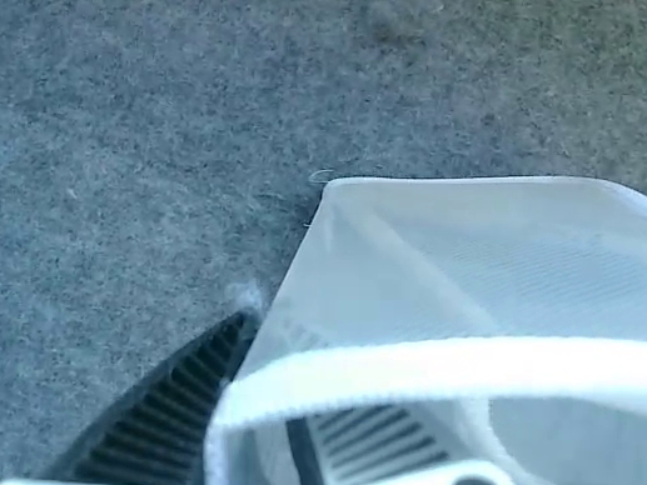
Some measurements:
Measured from the camera, the pouch near x=493, y=264 is 27.3 centimeters away.
Taking depth into account, the spot at pixel x=69, y=114 and the pouch near x=493, y=264 are 21.8 centimeters apart.
The distance from the camera to the spot at pixel x=458, y=25 comes out to 30.1 centimeters.
The depth of the spot at pixel x=69, y=148 is 27.1 centimeters.
The spot at pixel x=69, y=114 sits 27.4 centimeters from the camera.
The range from the camera to the spot at pixel x=147, y=103 is 27.8 centimeters.
The estimated distance from the spot at pixel x=458, y=25 to the spot at pixel x=307, y=269 is 15.1 centimeters.
